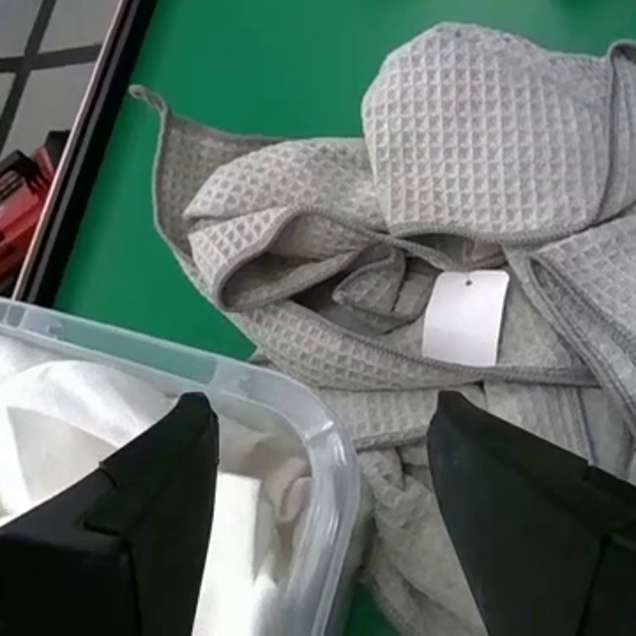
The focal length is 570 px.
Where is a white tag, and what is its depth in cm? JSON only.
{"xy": [469, 292], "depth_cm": 27.4}
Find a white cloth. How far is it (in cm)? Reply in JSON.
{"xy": [57, 412], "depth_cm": 18.5}
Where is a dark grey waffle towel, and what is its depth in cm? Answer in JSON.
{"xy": [504, 170], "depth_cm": 26.7}
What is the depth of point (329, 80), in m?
0.393
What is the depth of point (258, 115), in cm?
40.7
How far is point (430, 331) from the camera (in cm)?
27.8
